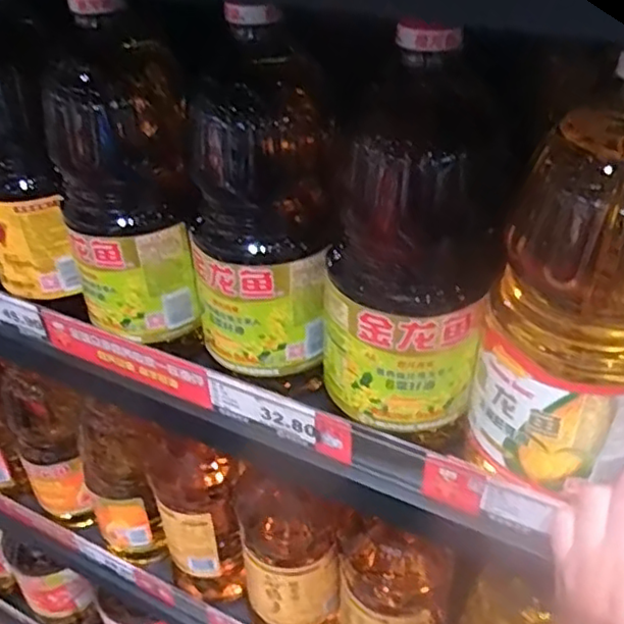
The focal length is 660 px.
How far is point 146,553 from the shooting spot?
81.2cm

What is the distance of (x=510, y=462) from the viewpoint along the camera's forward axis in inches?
15.72

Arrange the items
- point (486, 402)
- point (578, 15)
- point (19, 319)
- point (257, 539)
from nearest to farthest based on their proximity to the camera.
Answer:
point (578, 15)
point (486, 402)
point (19, 319)
point (257, 539)

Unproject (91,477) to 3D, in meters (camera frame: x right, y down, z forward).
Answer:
(-0.257, 0.193, 0.764)

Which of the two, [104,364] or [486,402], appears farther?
[104,364]

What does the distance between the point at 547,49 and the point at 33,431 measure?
667 mm

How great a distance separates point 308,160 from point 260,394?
16.8 cm

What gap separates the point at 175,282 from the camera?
0.499 m

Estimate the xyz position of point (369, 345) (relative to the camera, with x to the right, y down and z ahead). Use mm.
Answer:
(36, 20, 405)

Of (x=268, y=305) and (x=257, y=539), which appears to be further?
(x=257, y=539)

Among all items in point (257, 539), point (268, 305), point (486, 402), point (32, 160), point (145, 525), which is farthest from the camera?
point (145, 525)

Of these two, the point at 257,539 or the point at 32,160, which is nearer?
the point at 32,160

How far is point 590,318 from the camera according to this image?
32.7cm

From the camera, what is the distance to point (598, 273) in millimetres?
316

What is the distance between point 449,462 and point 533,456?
0.180ft

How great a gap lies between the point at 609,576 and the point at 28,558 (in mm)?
979

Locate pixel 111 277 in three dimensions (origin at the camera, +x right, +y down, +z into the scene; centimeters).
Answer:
(-14.7, -2.5, 48.2)

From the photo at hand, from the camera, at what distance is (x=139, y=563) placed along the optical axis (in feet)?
2.662

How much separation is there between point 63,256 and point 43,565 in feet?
2.434

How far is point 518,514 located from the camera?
1.345 feet

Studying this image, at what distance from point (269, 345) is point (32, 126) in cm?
24.2

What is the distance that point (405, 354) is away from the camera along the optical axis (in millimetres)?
400

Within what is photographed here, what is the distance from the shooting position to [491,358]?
1.249 feet
